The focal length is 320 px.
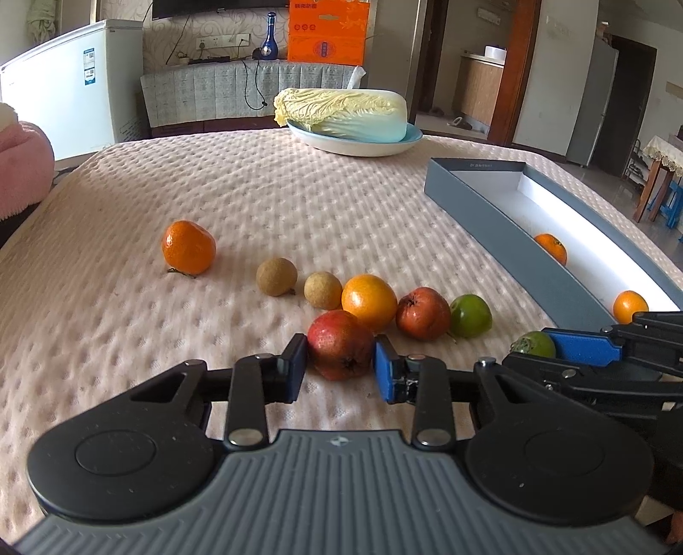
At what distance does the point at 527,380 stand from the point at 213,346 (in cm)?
15.5

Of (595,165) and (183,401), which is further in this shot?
(595,165)

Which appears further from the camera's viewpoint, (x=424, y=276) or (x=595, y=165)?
(x=595, y=165)

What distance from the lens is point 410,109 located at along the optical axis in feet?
6.712

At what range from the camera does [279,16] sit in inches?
57.36

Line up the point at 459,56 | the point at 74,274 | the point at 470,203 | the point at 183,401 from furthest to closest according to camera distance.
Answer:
the point at 459,56 > the point at 470,203 > the point at 74,274 > the point at 183,401

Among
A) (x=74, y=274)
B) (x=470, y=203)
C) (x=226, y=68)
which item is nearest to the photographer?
(x=74, y=274)

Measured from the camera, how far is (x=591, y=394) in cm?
9.4

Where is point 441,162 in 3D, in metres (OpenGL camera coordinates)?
(0.112, 0.117, -0.328)

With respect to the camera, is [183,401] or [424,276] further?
[424,276]

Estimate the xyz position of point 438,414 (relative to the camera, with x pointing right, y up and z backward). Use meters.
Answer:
(0.023, -0.035, -0.068)

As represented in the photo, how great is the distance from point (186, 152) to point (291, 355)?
1.282ft

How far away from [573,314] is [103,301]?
1.094ft

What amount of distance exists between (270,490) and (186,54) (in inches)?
89.26

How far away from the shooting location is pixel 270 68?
1392 millimetres

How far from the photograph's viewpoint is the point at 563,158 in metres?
2.537

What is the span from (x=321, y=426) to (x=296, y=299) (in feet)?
0.286

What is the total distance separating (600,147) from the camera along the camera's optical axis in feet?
8.942

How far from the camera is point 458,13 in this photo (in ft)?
8.069

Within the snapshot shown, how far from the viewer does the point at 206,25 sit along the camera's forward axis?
143.8cm

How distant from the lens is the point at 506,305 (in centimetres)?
21.5

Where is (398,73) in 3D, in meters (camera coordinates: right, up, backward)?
(0.392, 1.321, -1.855)

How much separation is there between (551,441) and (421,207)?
0.289m
